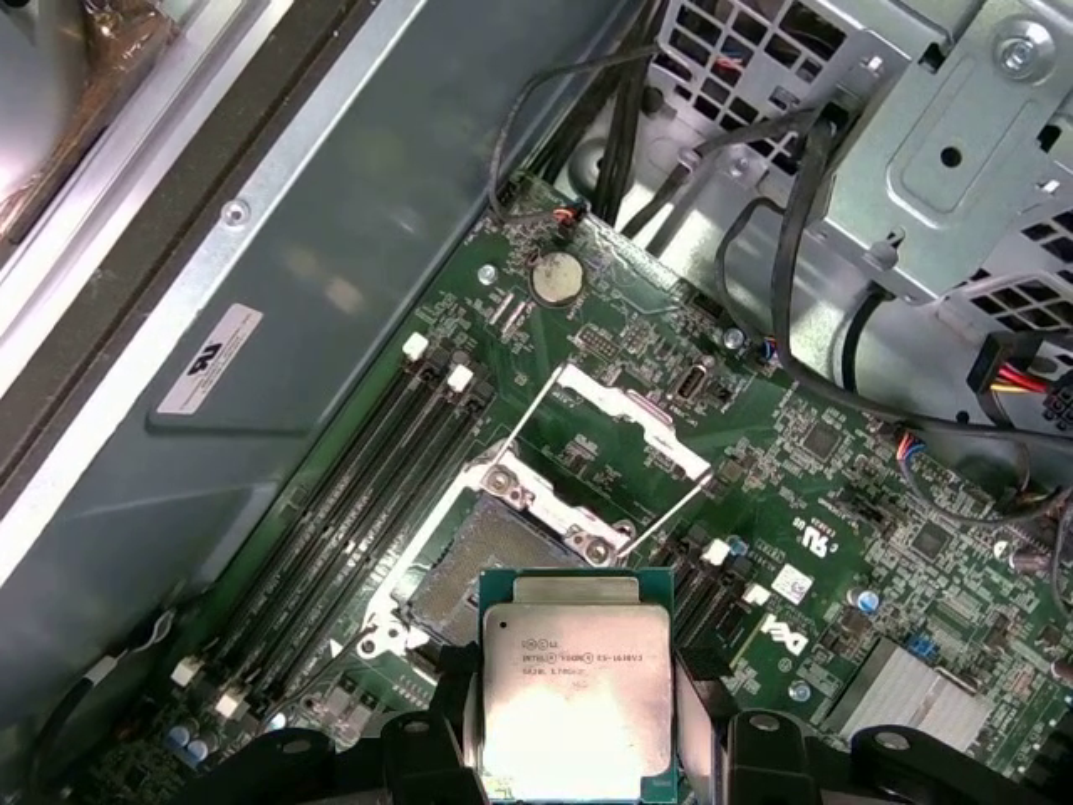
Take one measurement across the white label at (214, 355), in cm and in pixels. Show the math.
Real span ≈ 3.0 cm
Edge pixels: (174, 413), (249, 307)
Span in the image = √((249 - 174)² + (413 - 307)²) = 130 px
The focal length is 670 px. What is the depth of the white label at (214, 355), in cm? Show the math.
Distance = focal length · real span / span in the image = 670 · 3.0 / 130 = 15.5 cm
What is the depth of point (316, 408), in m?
0.24
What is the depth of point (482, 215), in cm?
26.4
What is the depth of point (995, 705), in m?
0.26
